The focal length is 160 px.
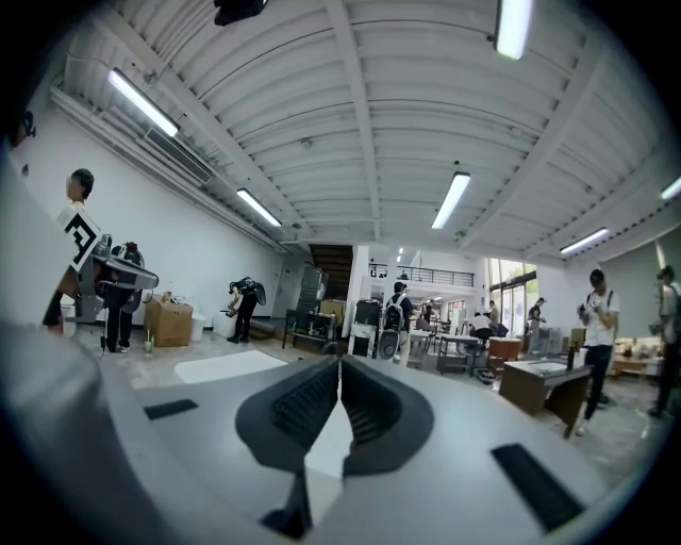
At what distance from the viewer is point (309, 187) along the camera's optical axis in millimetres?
2356

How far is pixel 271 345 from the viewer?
119.40 inches

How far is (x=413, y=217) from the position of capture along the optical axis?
8.749 ft

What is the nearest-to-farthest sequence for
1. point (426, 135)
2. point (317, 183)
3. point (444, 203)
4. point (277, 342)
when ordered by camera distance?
point (426, 135), point (444, 203), point (317, 183), point (277, 342)

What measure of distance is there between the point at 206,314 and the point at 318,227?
3.144m

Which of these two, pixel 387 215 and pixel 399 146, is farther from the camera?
pixel 387 215

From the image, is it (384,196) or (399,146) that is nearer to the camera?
(399,146)

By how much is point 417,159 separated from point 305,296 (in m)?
3.455

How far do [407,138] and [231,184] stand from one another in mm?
2613

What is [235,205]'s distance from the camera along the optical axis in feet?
9.572

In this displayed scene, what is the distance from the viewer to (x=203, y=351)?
182.1 centimetres

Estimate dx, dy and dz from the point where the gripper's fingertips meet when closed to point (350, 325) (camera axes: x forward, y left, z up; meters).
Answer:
(3.439, -0.175, -1.198)

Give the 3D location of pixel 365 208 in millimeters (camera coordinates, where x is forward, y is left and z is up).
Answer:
(2682, -388, 1088)

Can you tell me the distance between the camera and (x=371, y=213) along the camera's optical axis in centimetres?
281.8

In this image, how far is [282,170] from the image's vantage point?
2009 millimetres

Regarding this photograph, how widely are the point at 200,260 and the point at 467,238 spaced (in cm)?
519.3

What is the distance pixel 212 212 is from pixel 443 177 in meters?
3.964

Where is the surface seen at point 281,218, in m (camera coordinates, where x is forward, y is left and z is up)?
(3.263, 1.339, 1.120)

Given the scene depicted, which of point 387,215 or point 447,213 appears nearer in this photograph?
point 447,213

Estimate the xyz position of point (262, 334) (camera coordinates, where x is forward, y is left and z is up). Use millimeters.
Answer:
(3416, 1915, -1525)

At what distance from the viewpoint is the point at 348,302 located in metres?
3.529

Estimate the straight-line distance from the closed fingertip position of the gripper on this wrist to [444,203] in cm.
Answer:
222.5

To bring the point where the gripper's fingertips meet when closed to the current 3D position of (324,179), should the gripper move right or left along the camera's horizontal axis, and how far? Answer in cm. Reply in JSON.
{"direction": "left", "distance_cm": 27.1}

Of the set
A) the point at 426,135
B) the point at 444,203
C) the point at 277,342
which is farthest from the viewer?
the point at 277,342

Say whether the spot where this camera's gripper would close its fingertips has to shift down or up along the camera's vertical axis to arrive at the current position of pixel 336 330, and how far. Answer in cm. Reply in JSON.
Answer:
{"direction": "down", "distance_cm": 128.9}

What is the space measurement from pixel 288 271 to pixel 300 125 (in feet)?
13.082

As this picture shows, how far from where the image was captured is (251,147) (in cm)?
158.4
